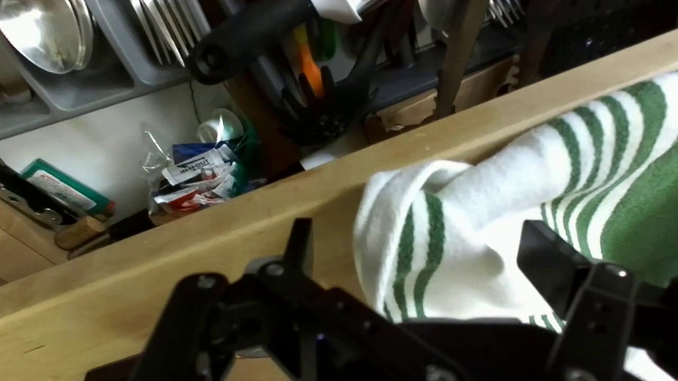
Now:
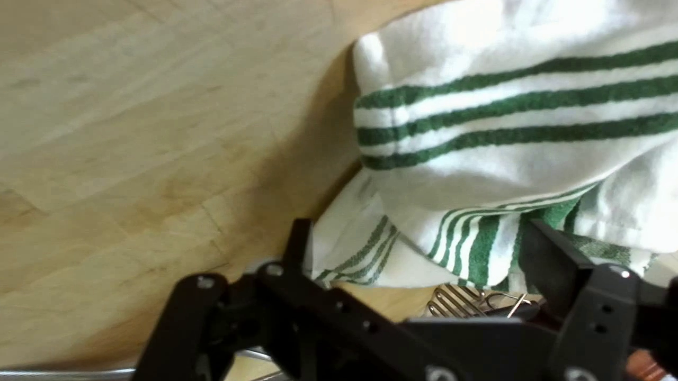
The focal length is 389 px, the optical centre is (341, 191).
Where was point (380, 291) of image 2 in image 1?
hidden
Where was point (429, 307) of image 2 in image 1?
hidden
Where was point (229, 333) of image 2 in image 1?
on the gripper
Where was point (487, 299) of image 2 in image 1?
hidden
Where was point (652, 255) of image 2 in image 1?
out of view
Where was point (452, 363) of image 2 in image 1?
on the gripper
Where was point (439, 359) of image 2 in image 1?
on the gripper
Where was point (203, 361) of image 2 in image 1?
on the gripper
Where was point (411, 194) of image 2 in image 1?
hidden
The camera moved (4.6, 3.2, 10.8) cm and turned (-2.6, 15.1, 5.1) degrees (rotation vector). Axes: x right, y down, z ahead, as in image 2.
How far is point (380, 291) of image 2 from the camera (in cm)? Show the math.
Match in image 1: hidden, so can't triangulate
Depth by eye ≈ 28.6 cm
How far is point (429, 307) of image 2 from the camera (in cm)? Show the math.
Match in image 1: hidden, so can't triangulate
Depth by eye ≈ 35.9 cm
